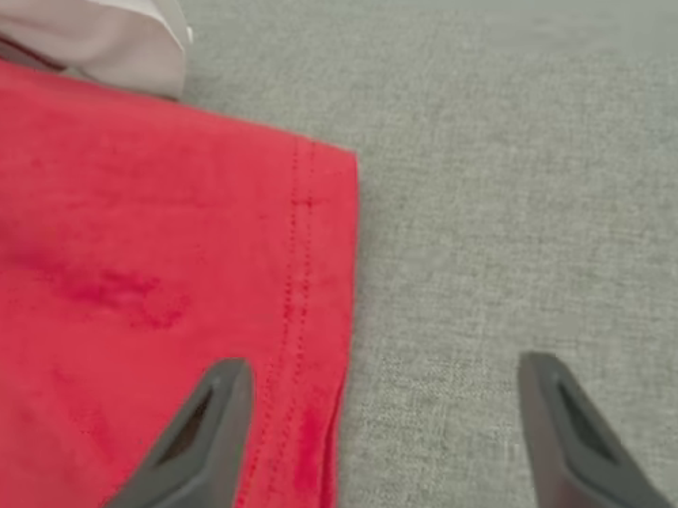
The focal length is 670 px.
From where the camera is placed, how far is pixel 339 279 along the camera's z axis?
17.3 cm

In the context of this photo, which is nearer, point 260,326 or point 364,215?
point 260,326

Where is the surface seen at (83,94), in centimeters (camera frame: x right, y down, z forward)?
(-7.2, -4.4, 19.5)

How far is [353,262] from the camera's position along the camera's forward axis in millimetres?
176

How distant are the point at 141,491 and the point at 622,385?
116mm

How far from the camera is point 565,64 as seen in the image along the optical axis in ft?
0.806

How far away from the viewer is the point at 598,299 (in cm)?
16.9

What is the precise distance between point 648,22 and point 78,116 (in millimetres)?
212

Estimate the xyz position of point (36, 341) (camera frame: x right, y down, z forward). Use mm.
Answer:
(-75, 22, 166)

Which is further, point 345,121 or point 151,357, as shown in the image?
point 345,121

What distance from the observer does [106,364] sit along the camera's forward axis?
163mm

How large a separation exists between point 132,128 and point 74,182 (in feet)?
0.071

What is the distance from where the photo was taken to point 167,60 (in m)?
0.223

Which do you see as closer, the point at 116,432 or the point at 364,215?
the point at 116,432

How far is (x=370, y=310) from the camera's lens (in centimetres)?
17.4

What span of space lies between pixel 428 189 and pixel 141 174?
0.082 metres

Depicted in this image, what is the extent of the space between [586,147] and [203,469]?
0.169 m

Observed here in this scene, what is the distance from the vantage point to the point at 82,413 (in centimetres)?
15.3

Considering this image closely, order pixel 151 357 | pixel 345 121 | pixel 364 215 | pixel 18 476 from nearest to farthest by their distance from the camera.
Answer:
pixel 18 476, pixel 151 357, pixel 364 215, pixel 345 121

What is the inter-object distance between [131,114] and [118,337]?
64mm

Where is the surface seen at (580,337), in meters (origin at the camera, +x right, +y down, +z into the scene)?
(0.059, 0.020, 0.161)

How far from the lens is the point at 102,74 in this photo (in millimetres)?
218

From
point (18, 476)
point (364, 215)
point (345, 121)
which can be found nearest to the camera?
point (18, 476)
